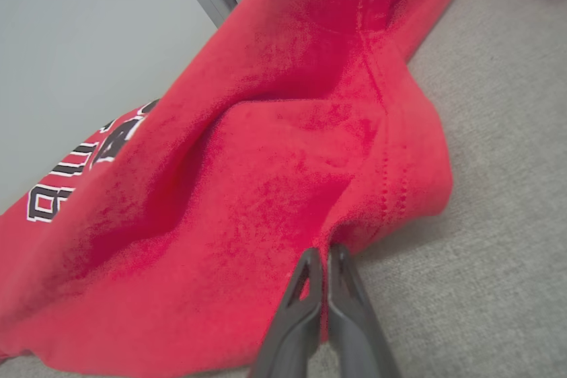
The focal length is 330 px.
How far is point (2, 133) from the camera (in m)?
0.653
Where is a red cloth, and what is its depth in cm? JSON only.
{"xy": [282, 158], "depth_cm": 11.5}
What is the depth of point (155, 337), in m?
0.127
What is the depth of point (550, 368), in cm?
8.1
